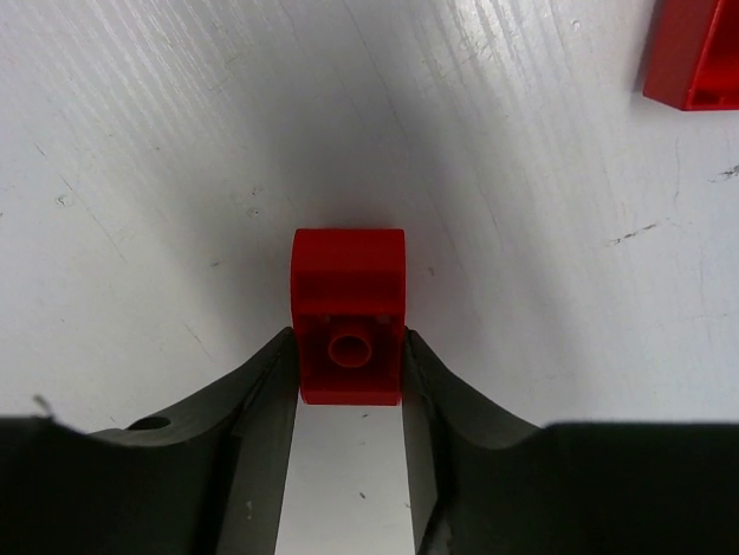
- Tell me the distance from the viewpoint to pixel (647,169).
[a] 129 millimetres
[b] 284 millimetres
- a
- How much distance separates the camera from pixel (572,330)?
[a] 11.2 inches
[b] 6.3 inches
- b
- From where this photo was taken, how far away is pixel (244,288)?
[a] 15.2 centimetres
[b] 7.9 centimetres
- a
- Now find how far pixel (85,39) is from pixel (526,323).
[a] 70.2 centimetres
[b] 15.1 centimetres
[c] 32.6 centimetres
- b
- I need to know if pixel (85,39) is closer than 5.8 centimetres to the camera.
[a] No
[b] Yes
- a
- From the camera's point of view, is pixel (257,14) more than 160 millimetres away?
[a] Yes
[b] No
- b
